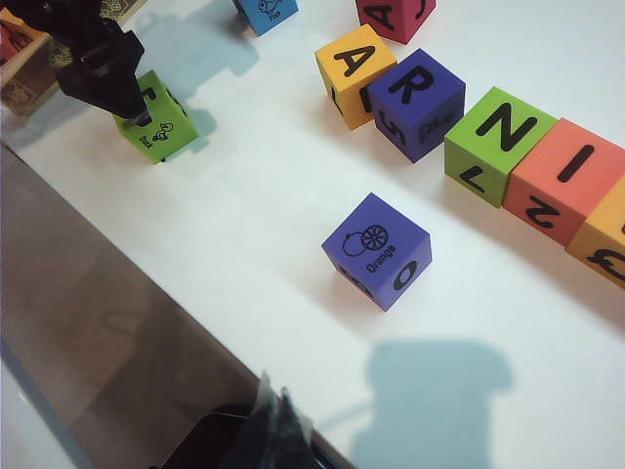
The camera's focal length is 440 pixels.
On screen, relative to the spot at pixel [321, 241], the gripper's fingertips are lower.
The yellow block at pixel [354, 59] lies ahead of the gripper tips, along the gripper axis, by 31 cm.
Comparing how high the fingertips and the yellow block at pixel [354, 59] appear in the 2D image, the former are lower.
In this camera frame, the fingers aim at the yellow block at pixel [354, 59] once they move up.
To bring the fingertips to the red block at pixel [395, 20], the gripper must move 7 cm right, 4 cm up and 37 cm forward.
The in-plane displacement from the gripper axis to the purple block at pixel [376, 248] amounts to 4 cm right and 8 cm down.
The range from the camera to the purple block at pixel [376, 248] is 29 cm.
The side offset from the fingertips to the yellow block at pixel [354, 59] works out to 3 cm right.
